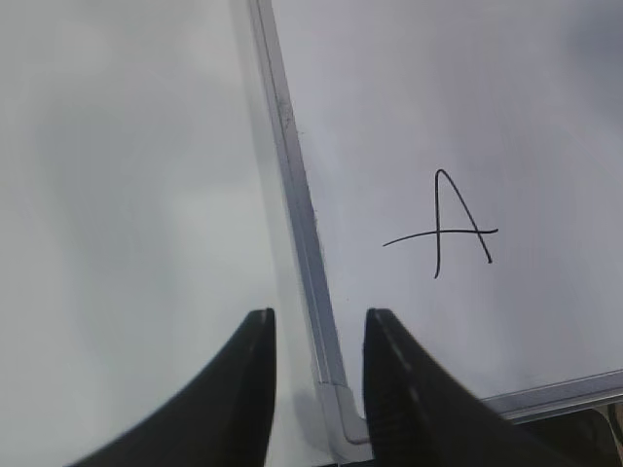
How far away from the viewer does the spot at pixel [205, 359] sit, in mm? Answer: About 349 millimeters.
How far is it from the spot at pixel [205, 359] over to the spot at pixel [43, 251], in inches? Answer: About 5.9 inches.
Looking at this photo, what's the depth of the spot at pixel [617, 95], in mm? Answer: About 405 millimeters.
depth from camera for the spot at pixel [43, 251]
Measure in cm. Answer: About 36.8 centimeters.
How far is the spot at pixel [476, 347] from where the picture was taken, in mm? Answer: About 352 millimeters.
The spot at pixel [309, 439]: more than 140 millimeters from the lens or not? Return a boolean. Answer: True
